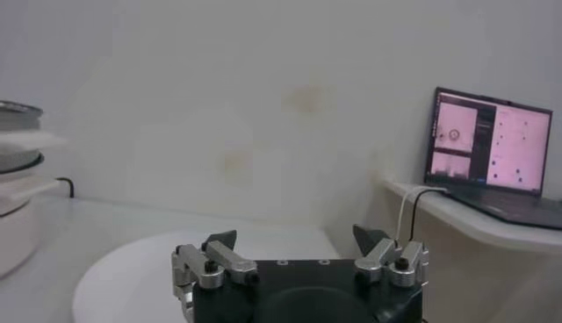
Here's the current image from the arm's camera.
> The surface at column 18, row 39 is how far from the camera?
about 625 millimetres
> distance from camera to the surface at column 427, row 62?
about 734 millimetres
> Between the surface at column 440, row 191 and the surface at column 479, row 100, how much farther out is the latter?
about 102 millimetres
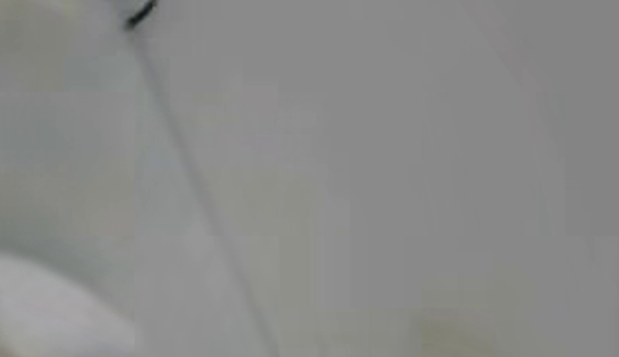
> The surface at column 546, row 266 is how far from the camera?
about 531 millimetres
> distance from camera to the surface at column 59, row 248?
about 443 millimetres
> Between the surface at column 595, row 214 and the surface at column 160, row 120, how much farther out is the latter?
about 106 millimetres
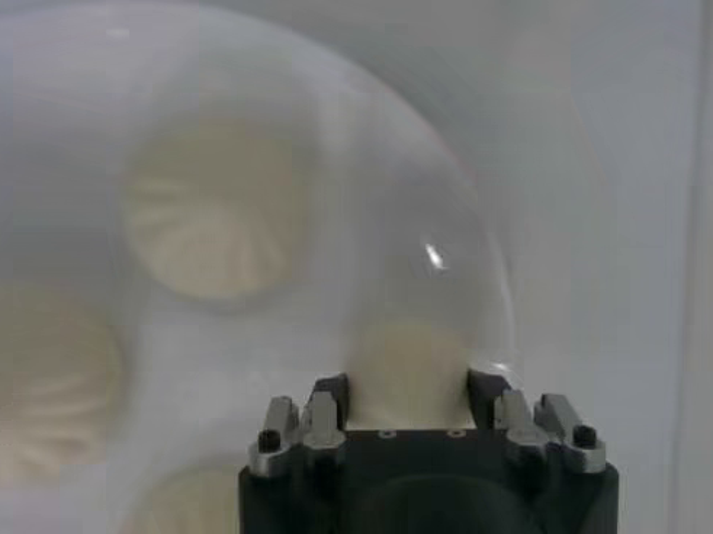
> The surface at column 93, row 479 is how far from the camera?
about 219 millimetres
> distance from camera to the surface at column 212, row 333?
about 232 millimetres
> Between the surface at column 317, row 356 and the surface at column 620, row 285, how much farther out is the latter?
about 59 millimetres
